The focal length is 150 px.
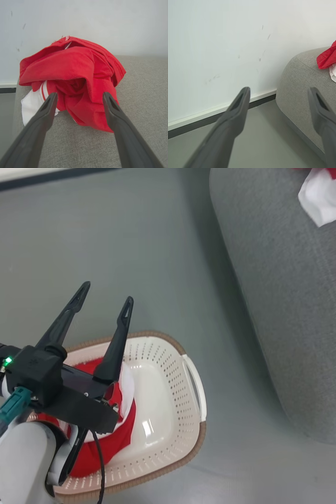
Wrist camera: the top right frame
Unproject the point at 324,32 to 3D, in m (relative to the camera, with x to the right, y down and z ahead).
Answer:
(0.377, -0.271, 0.693)

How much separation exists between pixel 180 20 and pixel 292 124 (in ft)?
1.57

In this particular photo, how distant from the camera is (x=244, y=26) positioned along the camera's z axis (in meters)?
0.48

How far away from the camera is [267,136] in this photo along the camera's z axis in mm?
580

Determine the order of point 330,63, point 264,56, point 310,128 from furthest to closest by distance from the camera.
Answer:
point 264,56
point 310,128
point 330,63

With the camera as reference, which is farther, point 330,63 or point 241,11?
point 241,11

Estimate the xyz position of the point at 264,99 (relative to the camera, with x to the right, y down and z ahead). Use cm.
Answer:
(6.8, 8.1, 72.2)

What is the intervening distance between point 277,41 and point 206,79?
0.31 meters

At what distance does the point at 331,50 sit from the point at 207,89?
42.3 centimetres

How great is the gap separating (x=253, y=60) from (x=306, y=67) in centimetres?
21.3

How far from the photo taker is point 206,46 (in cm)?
45.6

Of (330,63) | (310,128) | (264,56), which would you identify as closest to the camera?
(330,63)

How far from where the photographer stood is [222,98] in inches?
23.10

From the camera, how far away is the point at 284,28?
0.56 meters

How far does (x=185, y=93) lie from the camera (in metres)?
0.50

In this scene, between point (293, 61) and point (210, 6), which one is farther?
point (293, 61)

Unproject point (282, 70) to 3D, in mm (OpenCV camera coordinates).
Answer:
(147, -64, 679)

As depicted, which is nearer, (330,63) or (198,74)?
(330,63)

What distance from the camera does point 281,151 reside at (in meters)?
0.53

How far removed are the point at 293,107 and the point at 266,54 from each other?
0.787ft

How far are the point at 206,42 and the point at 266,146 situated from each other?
419mm

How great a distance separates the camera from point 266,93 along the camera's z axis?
0.70 meters

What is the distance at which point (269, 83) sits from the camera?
68.4 centimetres
